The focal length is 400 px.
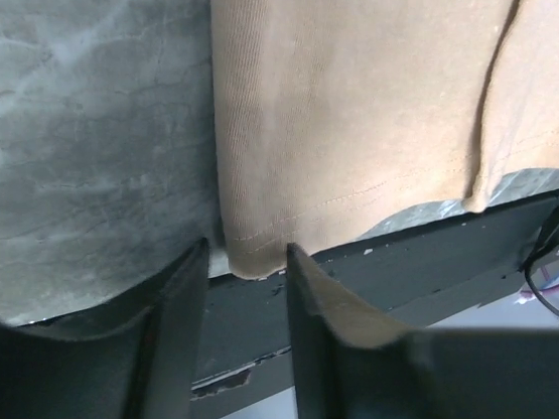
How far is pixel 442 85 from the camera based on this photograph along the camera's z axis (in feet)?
0.519

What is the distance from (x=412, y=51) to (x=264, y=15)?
0.205ft

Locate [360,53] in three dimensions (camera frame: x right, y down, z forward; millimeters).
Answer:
(26, -51, 129)

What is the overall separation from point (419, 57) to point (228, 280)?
0.115 m

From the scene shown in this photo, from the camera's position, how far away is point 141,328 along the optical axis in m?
0.070

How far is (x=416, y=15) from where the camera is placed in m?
0.131

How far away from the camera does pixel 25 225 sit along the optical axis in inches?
4.30

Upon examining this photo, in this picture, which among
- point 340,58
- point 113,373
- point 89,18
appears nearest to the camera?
point 113,373

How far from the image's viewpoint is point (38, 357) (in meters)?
0.042

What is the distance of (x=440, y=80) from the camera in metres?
0.156

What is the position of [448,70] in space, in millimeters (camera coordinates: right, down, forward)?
(66, -54, 155)

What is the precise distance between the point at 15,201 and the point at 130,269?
0.153 ft

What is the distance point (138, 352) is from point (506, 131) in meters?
0.193

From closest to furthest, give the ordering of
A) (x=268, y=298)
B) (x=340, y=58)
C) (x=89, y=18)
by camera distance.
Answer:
1. (x=89, y=18)
2. (x=340, y=58)
3. (x=268, y=298)

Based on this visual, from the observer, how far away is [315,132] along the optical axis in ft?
0.454

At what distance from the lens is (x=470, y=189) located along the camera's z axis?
21.3cm

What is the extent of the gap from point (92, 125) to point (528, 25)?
0.169 metres

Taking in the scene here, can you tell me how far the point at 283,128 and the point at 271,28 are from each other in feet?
0.106

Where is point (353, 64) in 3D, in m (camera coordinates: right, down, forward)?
(0.024, -0.048, 0.130)

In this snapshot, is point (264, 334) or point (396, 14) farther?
point (264, 334)

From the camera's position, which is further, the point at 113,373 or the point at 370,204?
the point at 370,204

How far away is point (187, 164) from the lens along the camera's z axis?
124mm

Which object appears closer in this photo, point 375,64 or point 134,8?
point 134,8
